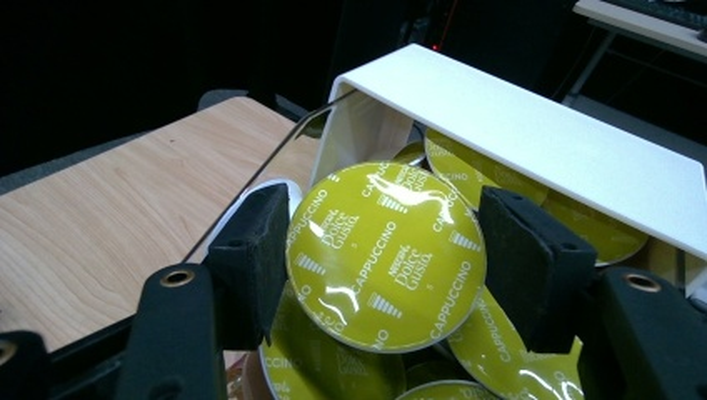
- Give the depth of the surface at (295,367) relative to the camera.
A. 8.5 centimeters
B. 5.1 centimeters
C. 1.8 centimeters
D. 3.0 centimeters
- A. 8.5 centimeters
- Depth of the surface at (489,172) from the viewer?
A. 7.3 centimeters
B. 13.6 centimeters
- B. 13.6 centimeters
- What's the 3D distance the white box near (534,139) to the yellow-green capsule near (384,254)?
A. 3.9 centimeters
B. 8.4 centimeters
- B. 8.4 centimeters
- Let me check the distance from the surface at (295,367) to the surface at (489,172).
A. 4.9 centimeters
B. 9.6 centimeters
C. 2.5 centimeters
- B. 9.6 centimeters
